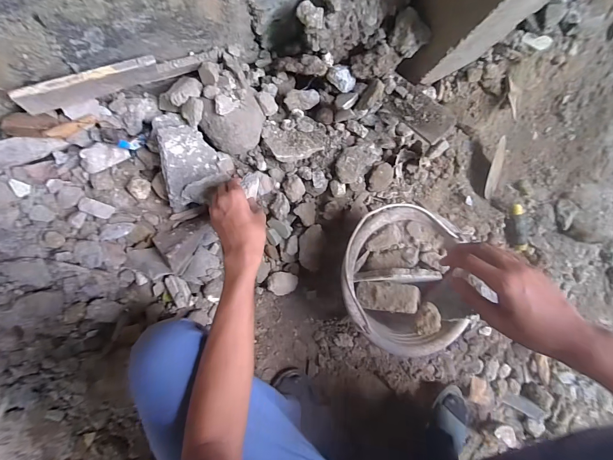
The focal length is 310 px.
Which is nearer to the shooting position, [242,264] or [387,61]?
[242,264]

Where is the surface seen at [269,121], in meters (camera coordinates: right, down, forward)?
(-0.069, -0.203, 0.574)

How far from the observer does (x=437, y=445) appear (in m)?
0.616

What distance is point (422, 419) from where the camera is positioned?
25.37 inches

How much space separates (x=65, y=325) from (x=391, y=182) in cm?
65.0

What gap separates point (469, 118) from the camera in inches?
24.75

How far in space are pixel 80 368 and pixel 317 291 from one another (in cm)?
43.7

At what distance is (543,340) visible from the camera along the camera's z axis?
0.998 feet

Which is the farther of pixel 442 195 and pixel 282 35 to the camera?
pixel 442 195

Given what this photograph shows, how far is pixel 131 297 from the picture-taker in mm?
578

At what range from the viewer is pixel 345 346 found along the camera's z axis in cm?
67.1

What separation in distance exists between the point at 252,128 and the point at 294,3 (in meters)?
0.195

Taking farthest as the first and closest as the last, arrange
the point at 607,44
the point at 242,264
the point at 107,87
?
the point at 607,44 → the point at 107,87 → the point at 242,264

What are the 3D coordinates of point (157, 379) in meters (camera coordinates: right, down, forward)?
(-0.184, 0.185, 0.379)

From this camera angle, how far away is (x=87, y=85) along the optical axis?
0.426m

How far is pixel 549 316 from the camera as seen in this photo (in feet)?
0.999

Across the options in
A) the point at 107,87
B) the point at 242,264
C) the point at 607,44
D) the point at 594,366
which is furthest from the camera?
the point at 607,44

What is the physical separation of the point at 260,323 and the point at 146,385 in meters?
0.294

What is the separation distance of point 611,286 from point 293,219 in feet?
2.749

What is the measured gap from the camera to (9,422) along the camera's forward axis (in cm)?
49.3

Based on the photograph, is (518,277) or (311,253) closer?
(518,277)

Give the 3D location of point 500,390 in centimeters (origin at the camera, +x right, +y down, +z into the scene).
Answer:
(44.8, 37.1, 70.8)

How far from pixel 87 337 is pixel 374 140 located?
0.629m
